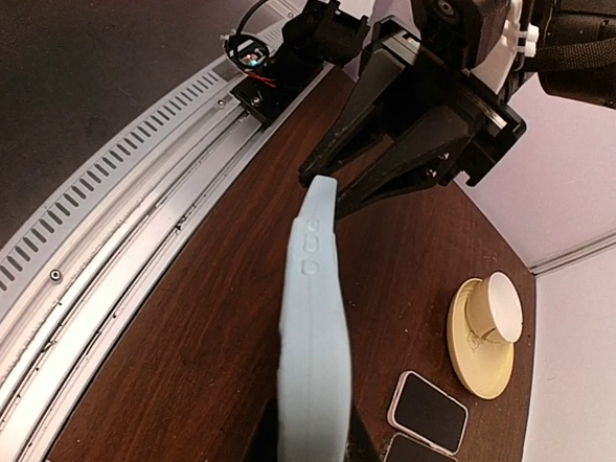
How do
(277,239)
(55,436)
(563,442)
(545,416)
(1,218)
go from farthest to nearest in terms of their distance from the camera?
(545,416), (563,442), (277,239), (1,218), (55,436)

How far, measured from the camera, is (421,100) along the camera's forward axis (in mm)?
174

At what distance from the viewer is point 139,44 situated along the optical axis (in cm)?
37.0

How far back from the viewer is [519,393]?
55.9cm

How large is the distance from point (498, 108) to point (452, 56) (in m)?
0.035

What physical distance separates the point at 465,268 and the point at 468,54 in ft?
1.699

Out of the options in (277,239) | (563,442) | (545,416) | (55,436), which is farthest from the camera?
(545,416)

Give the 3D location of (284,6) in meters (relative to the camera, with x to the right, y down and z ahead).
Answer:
(-0.044, -0.427, 0.583)

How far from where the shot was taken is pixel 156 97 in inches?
14.21

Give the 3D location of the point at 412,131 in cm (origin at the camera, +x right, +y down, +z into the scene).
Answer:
(4.9, -4.7, 15.8)

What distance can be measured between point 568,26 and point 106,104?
40.8 centimetres

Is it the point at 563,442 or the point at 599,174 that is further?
the point at 599,174

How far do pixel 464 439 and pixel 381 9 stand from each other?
72.5 centimetres

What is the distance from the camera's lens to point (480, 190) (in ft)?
2.386

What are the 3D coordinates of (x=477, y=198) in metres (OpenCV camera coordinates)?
(0.384, -0.074, 0.740)

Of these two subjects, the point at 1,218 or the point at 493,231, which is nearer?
the point at 1,218

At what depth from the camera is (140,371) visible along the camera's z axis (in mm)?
259

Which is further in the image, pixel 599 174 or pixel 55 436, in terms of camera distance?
pixel 599 174

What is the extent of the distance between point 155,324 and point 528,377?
0.712 metres

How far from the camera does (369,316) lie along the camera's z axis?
0.419m

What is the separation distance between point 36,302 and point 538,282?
99.9 centimetres

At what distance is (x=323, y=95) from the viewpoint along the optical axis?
0.535 meters

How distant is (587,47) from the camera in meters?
0.134
